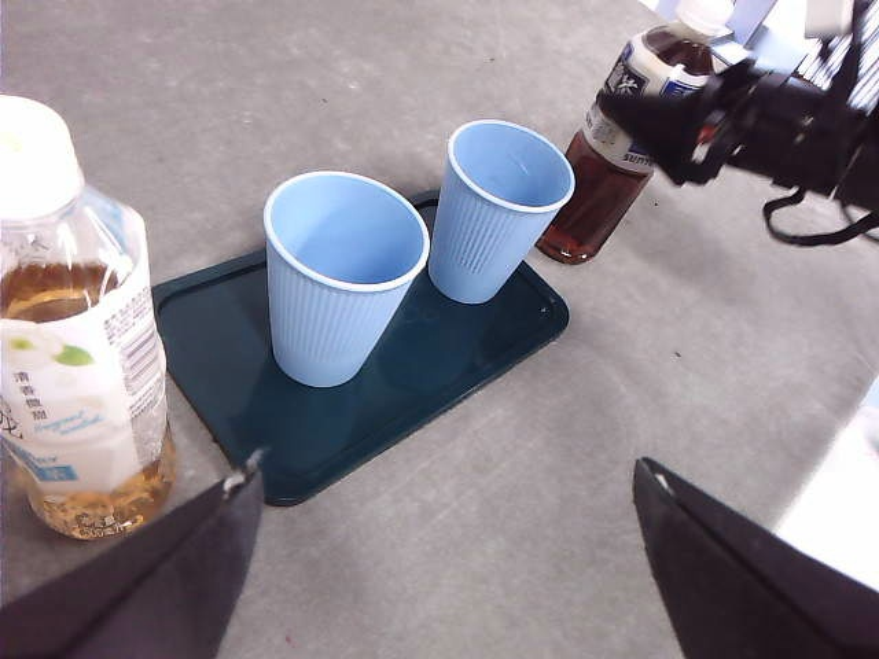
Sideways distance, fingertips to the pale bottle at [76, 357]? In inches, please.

4.5 inches to the left

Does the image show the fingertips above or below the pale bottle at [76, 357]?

below

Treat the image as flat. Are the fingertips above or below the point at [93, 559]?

above

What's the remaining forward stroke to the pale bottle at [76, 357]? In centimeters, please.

7.1 centimeters

